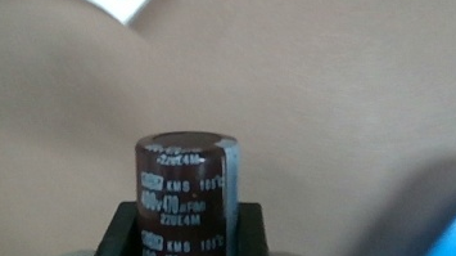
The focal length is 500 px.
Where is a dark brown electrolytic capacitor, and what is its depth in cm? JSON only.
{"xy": [185, 170], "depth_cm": 13.1}
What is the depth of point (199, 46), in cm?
23.8
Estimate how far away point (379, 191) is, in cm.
25.7
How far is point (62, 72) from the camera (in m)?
0.231
